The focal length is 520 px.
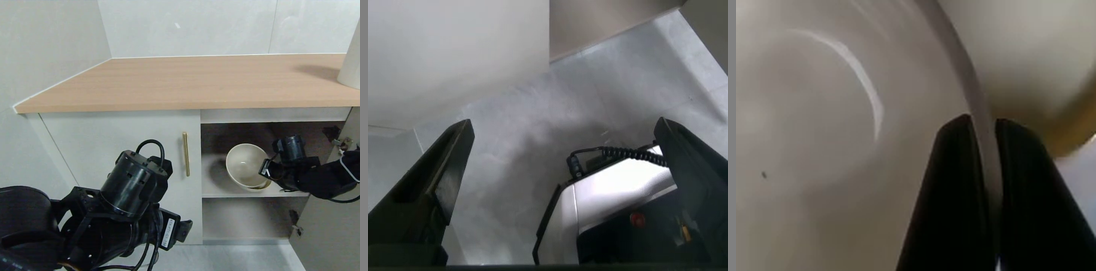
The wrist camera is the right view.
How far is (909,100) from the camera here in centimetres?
15.4

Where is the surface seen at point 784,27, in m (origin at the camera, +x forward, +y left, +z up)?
(0.167, 0.040, 0.033)

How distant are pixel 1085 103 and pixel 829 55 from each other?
10.0 centimetres

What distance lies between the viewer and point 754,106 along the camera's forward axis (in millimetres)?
175

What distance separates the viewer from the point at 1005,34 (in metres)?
0.219

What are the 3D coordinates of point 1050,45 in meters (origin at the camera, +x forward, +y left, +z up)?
(0.209, -0.054, 0.036)

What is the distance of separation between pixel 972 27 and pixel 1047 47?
0.116 ft

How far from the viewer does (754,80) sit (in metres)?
0.173

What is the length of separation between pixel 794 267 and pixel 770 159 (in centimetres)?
3.6

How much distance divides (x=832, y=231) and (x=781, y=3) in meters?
0.072

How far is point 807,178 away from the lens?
0.574ft

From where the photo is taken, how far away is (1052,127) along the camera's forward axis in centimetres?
20.7

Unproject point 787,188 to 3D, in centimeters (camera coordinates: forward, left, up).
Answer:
(17.7, 4.2, -1.8)

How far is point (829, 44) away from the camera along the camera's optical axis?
0.540 ft

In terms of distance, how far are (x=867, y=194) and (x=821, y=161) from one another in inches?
0.80

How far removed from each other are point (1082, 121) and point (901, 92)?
0.082 m

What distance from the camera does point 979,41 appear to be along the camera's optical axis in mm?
225

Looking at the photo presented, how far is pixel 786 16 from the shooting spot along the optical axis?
16.5 centimetres
